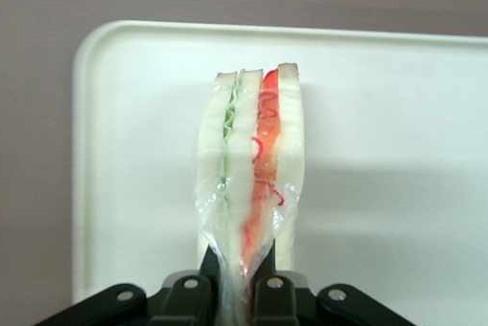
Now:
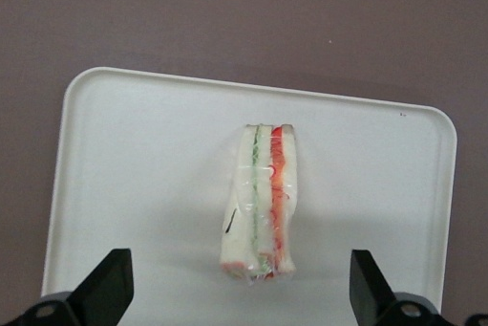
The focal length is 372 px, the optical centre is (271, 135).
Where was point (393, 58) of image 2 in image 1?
out of view
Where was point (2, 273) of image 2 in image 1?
[31, 304]
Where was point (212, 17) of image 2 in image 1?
out of view
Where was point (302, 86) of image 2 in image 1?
[414, 30]
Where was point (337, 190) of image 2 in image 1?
[470, 178]
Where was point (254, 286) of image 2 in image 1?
hidden
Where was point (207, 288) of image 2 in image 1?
hidden
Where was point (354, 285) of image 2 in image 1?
on the gripper
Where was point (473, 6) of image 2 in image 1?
out of view
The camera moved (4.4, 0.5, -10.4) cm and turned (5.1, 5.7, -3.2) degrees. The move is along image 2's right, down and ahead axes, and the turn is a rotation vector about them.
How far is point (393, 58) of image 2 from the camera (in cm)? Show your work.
In image 1: out of view, so can't triangulate
Depth by eye: about 37.8 cm
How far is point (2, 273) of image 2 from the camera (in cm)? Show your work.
In image 1: (31, 304)
Lens distortion: small
Without the rotation = (31, 304) rotated by (-5.1, -5.7, 3.2) degrees = (-50, 344)
Shift in y = 344 - 273 = 71 px
Pixels from centre = 344 - 135 = 209 px
Depth = (focal length * move down - pixels from centre * move ahead) / shift = (372 * 0.5 - 209 * (-10.4)) / 71 = (186 - (-2173.6)) / 71 = 2359.6 / 71 = 33.2 cm
